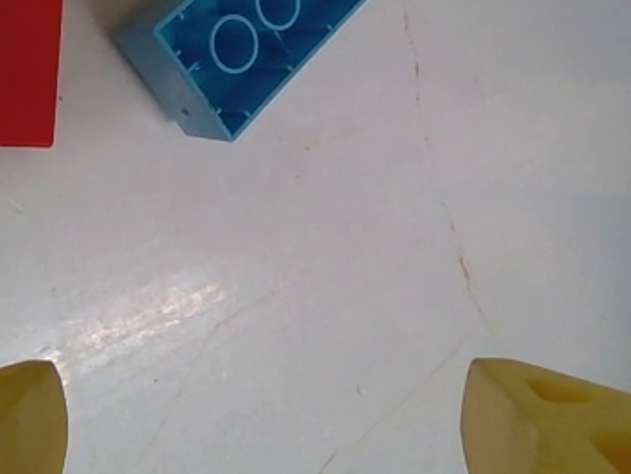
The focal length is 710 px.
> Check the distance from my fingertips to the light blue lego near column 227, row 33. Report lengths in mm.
89
